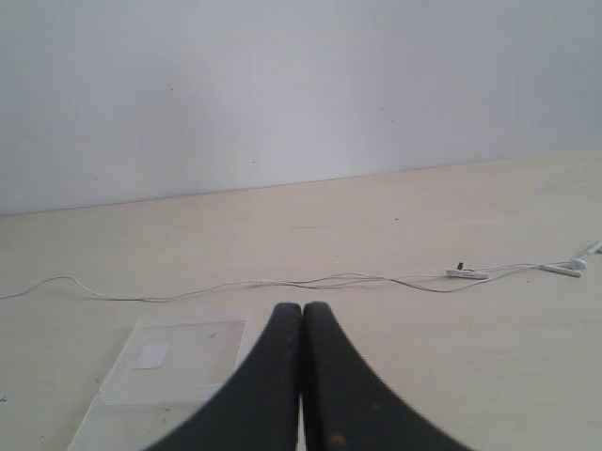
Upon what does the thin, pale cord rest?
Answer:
A light-coloured flat surface
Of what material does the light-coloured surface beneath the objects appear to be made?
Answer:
Apparently wood
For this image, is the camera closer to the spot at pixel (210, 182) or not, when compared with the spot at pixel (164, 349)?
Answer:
no
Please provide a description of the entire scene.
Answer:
A pale, flat surface extends towards a plain light grey wall. A thin cord runs across it, with small white pieces towards the right and a flat, pale rectangular object at the lower left. A dark, pointed shape intrudes from the bottom edge of the view.
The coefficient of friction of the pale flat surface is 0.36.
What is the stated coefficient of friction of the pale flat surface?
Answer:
The stated coefficient of friction is 0.36.
